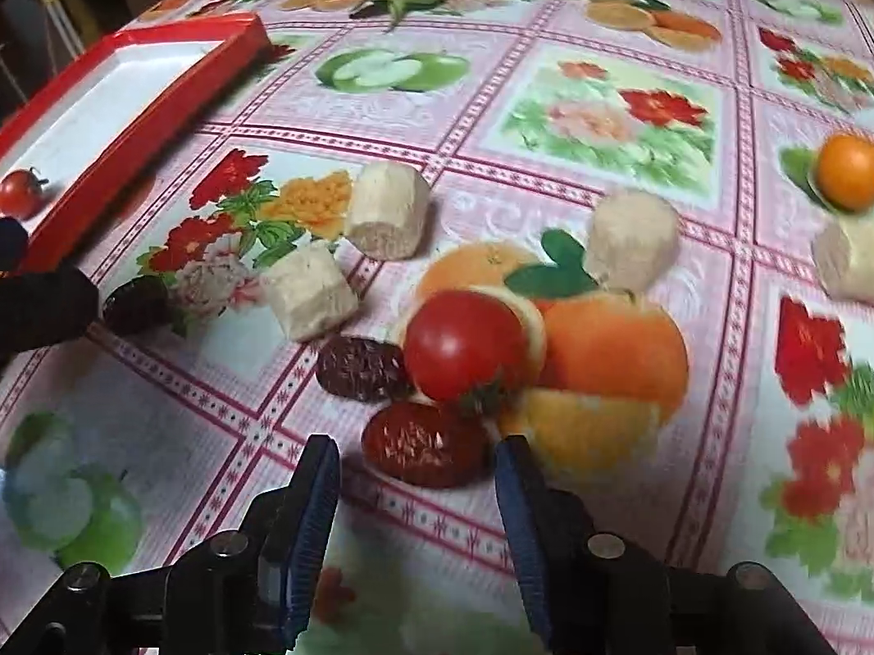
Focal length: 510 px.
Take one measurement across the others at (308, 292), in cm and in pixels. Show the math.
Real span ~ 2.5 cm
Opposite edges: (272, 312), (344, 274)
Span in the image = sqrt((344 - 272)**2 + (312 - 274)**2) = 81 px
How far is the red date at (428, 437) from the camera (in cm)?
12.9
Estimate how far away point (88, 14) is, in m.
1.49
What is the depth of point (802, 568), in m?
0.09
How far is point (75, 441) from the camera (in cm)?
15.1
